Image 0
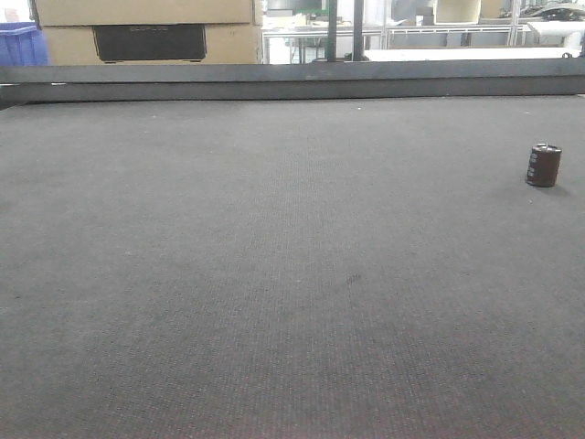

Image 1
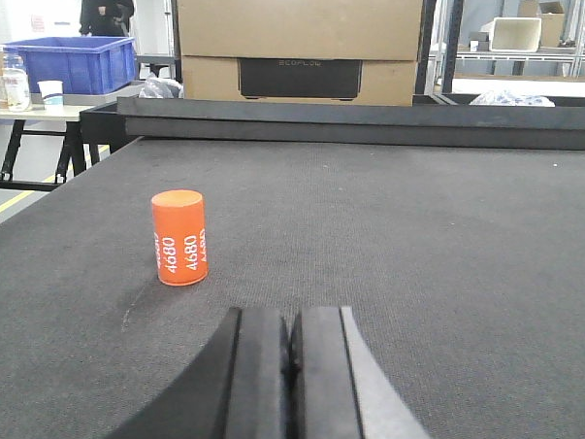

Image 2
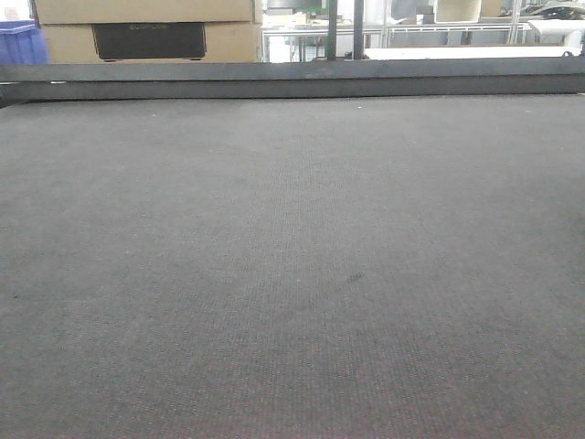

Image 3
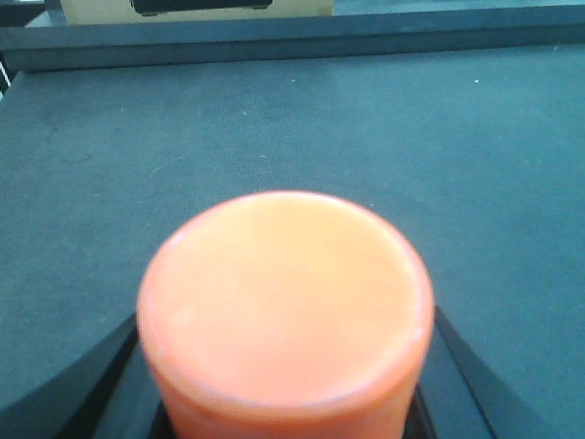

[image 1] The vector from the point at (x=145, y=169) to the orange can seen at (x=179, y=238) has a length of 15.8 in.
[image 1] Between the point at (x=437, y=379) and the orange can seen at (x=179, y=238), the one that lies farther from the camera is the orange can seen at (x=179, y=238).
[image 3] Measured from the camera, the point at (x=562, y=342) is 18.2 in away.
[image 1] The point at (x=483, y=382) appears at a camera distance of 13.3 in.
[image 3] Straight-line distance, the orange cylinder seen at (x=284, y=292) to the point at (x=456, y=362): 1.4 in.
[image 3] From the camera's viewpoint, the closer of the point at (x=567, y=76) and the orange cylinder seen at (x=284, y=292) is the orange cylinder seen at (x=284, y=292).
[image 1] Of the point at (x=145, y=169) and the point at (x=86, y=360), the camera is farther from the point at (x=145, y=169).
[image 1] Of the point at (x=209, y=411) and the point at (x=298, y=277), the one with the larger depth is the point at (x=298, y=277).
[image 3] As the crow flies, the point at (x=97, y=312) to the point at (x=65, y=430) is 17.6 in.
